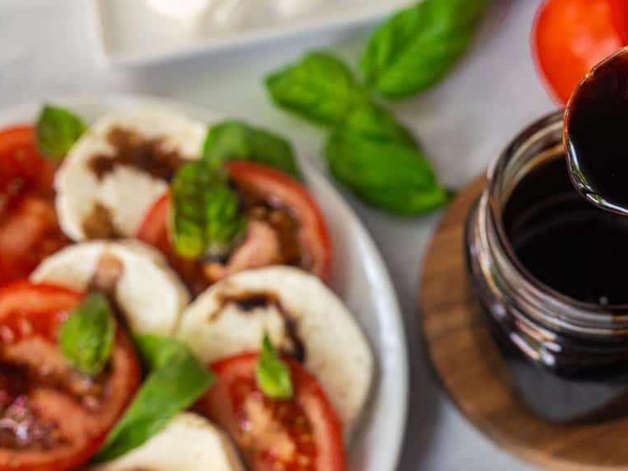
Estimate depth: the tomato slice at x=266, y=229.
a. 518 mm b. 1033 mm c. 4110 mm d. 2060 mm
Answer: a.
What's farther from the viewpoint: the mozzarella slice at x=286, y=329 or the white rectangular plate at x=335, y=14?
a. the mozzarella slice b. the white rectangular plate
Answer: b.
